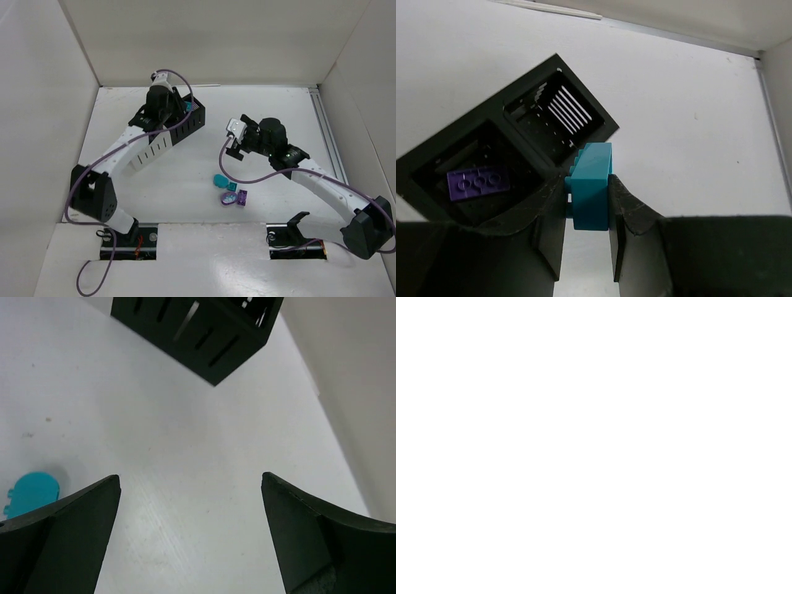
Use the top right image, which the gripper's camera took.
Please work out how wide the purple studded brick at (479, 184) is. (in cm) 3.2 centimetres
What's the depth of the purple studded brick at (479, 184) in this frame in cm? 28.0 centimetres
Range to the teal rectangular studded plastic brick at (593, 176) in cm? 12.7 centimetres
